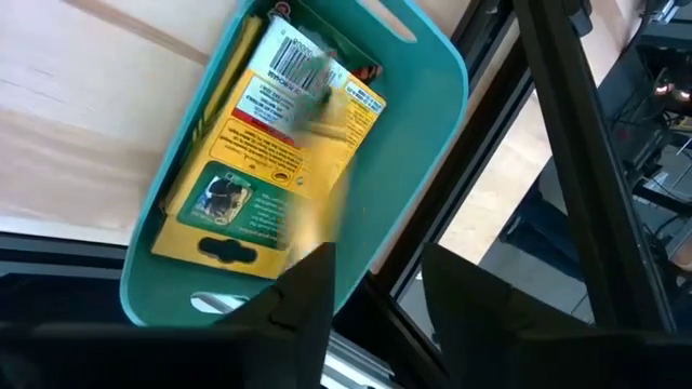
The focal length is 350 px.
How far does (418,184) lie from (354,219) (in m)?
0.04

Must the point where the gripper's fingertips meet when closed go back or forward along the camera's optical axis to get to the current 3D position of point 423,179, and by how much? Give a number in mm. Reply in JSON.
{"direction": "forward", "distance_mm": 62}

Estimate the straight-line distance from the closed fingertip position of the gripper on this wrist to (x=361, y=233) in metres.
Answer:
0.07

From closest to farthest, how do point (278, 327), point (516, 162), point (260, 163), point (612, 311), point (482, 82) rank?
point (278, 327) → point (612, 311) → point (260, 163) → point (482, 82) → point (516, 162)

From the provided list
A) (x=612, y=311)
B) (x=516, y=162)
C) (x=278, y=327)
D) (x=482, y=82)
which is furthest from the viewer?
(x=516, y=162)

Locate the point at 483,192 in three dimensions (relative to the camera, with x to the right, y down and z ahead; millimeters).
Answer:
(120, -3, 311)

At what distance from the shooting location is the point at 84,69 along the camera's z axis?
0.443 feet

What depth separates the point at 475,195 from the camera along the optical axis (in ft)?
1.00

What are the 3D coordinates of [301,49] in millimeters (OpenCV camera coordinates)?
(-19, -61, 147)

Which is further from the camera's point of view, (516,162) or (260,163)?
(516,162)

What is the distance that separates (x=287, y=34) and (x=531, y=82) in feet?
0.57

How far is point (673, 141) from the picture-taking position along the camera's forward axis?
6.520 ft

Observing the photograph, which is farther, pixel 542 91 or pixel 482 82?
pixel 482 82

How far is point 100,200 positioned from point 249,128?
77mm

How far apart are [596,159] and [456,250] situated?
20.3cm

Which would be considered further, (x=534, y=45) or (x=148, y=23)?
(x=534, y=45)

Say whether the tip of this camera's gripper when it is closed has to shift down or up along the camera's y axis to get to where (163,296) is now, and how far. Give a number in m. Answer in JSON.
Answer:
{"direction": "down", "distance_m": 0.024}

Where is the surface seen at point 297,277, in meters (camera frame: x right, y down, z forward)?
(-0.011, 0.018, 0.080)

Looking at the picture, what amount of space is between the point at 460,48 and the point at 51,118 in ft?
0.66

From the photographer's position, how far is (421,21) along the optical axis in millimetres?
128

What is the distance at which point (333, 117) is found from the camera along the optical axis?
0.17 metres

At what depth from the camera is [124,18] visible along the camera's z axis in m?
0.13

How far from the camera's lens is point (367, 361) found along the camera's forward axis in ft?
0.62

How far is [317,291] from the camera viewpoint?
0.247 ft

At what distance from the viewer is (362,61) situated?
17.9 centimetres

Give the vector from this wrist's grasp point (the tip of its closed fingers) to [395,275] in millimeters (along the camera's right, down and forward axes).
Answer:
(26, 43, 164)

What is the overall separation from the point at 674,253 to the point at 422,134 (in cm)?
140.9
